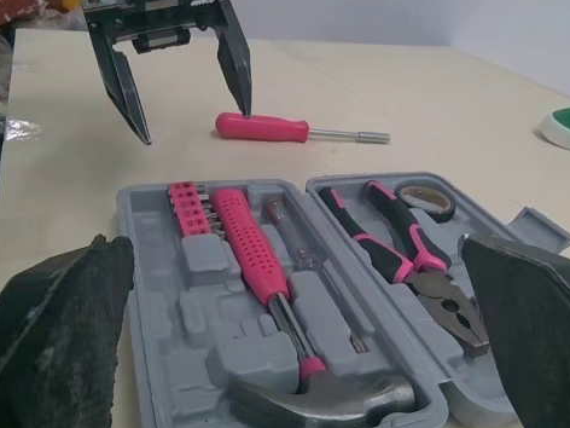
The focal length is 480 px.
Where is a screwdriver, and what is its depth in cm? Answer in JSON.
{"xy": [262, 127], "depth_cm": 43.2}
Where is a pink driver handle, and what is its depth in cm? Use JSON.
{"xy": [262, 271], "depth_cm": 24.7}
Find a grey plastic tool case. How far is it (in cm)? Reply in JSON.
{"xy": [201, 331], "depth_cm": 21.2}
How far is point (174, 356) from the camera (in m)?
0.205
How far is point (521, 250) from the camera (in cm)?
8.2
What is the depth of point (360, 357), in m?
0.213
